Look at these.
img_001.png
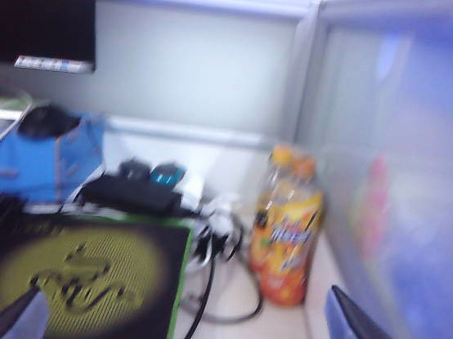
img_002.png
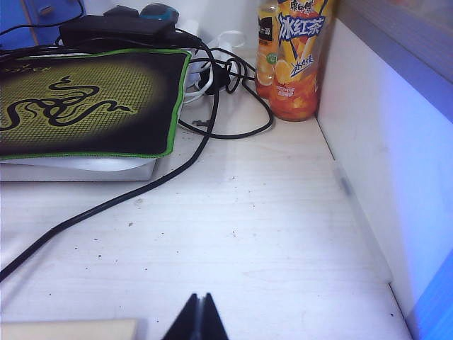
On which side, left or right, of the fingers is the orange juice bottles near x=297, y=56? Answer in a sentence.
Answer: The lateral correction needed for the orange juice bottles near x=297, y=56 is to the right.
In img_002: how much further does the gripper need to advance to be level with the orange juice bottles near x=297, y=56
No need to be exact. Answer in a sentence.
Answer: Projected onto the approach axis, the distance from the fingertips to the orange juice bottles near x=297, y=56 comes to 0.34 metres.
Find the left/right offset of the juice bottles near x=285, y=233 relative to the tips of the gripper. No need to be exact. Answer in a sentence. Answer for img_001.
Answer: To be in line with the juice bottles near x=285, y=233, the fingertips should slide 0.09 metres right.
